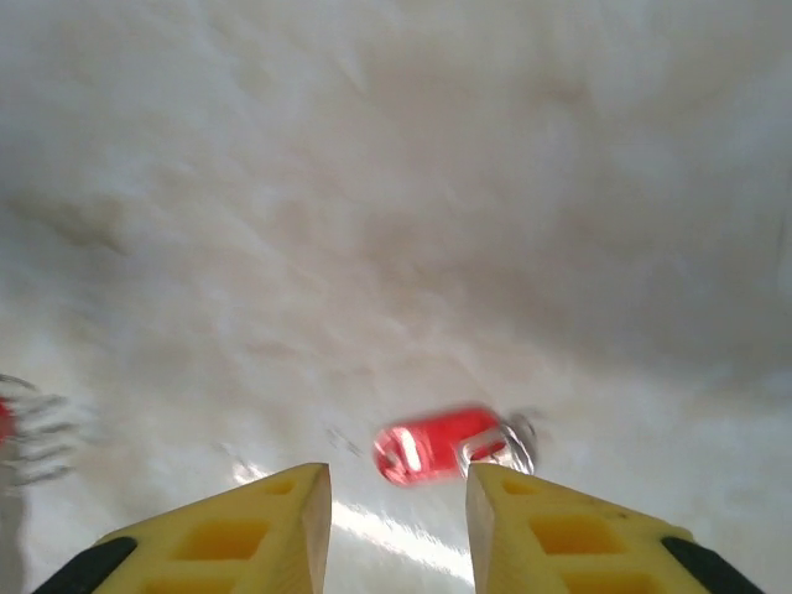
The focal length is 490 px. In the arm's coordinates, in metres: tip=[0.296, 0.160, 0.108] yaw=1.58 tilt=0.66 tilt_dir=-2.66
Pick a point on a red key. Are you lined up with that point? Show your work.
Red key: at (433, 446)
Where the gripper would land if it went straight down: (476, 429)
Gap right in the picture ≈ -0.016 m
Gap up in the picture ≈ -0.007 m
Picture right, in the arm's axes = (cos(yaw), sin(yaw)) = (cos(1.58), sin(1.58)) = (-0.009, 1.000)
Picture up, in the arm's axes = (-sin(yaw), cos(yaw)) = (-1.000, -0.009)
Move = gap right × picture right + gap up × picture up = -0.016 × (-0.009, 1.000) + (-0.007) × (-1.000, -0.009) = (0.007, -0.016) m
New position = tip + move = (0.296, 0.160) + (0.007, -0.016) = (0.303, 0.144) m
Length of the move = √(0.007² + (-0.016)²) = 0.017 m
Lined up (within 0.02 m)? 0.017 < 0.02, so yes
